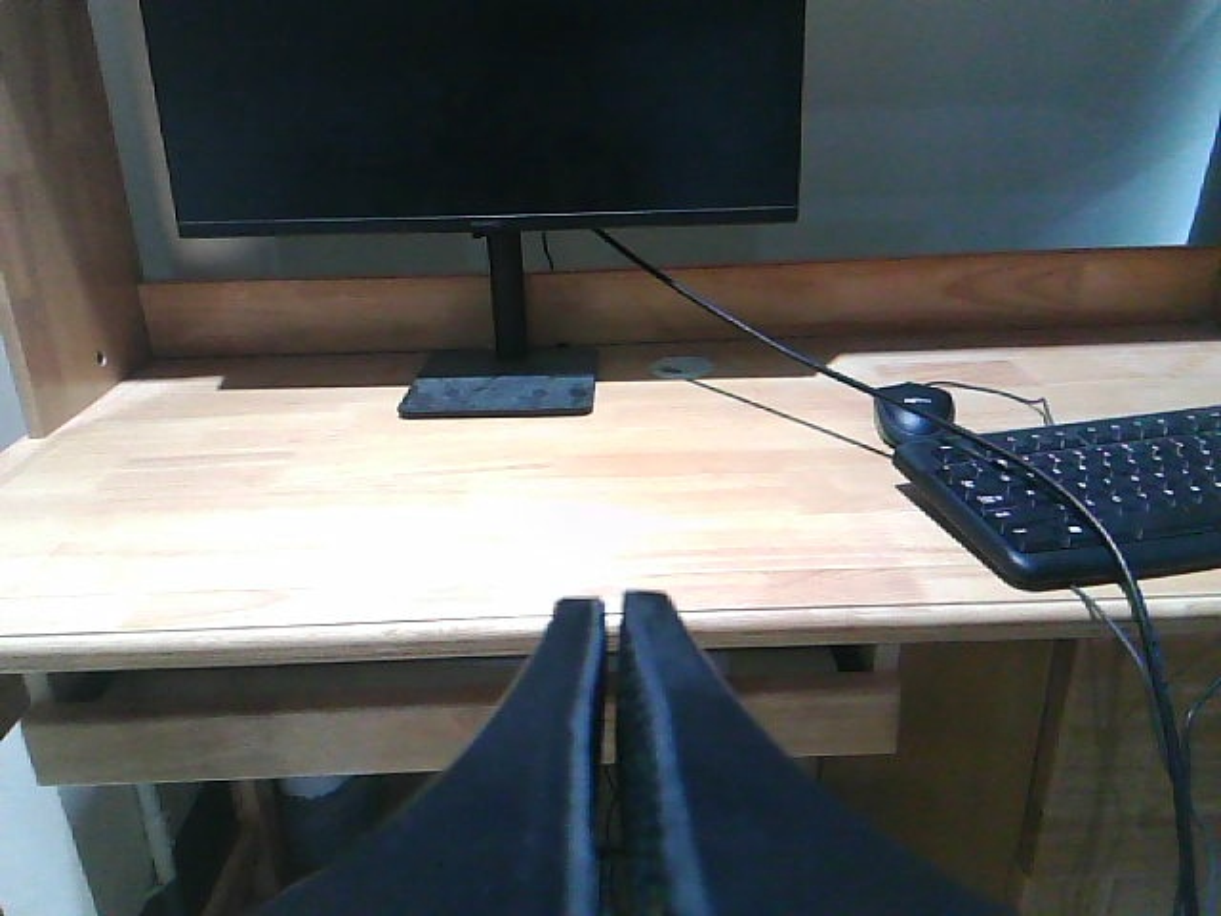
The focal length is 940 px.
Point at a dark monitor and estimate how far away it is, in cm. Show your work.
Pixel: (498, 119)
Opposite edges: (176, 208), (796, 208)
Size in the image = 796 - 176 = 620 px
Real size ≈ 53.9 cm
Depth = focal length × real size / size in the image = 940 × 53.9 / 620 = 81.7 cm
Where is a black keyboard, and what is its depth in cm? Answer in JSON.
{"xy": [1147, 472], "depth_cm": 64.0}
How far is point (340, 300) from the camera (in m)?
0.994
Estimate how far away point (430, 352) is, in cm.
100.4
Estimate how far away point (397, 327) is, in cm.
100.3
